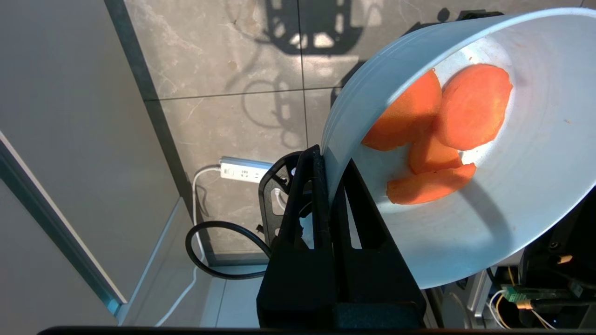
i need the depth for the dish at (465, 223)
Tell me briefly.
The dish at (465, 223) sits 20.8 cm from the camera.
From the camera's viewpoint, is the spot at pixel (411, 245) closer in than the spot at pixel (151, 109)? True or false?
True.
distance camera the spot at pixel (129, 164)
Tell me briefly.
In this image, the depth of the spot at pixel (129, 164) is roughly 59.9 cm.
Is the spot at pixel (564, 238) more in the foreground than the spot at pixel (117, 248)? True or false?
True.
